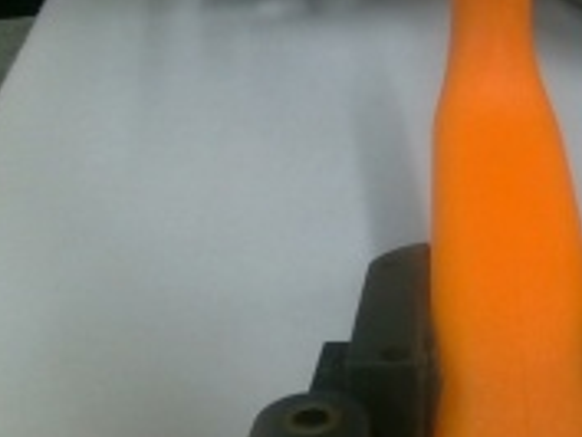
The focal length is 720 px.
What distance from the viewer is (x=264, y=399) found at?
16.7 centimetres

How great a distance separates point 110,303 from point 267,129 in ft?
0.250

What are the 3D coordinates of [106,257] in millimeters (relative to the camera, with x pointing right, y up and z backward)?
(-49, -11, -212)

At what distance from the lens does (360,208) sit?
0.205m

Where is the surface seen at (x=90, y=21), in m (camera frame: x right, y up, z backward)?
(-0.077, 0.078, -0.310)

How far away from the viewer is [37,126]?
0.864 ft

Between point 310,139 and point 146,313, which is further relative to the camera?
point 310,139

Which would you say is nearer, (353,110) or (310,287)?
(310,287)

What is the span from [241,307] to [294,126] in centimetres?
7.3

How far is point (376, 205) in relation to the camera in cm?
20.5

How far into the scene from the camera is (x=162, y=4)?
0.310 meters

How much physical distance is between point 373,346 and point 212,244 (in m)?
0.132

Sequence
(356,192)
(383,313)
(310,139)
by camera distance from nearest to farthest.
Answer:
(383,313), (356,192), (310,139)

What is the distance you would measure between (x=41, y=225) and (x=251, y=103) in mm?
76

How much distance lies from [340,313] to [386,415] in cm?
10.5

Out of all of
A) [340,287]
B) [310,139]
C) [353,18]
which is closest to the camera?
[340,287]

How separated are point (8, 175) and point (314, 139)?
9.6 centimetres

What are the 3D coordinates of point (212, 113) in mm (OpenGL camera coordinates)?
(-25, 35, -251)

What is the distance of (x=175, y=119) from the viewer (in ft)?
0.826

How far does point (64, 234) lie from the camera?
0.222 metres

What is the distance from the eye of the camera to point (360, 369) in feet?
0.247

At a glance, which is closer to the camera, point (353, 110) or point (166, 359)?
point (166, 359)

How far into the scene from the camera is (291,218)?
0.208 metres
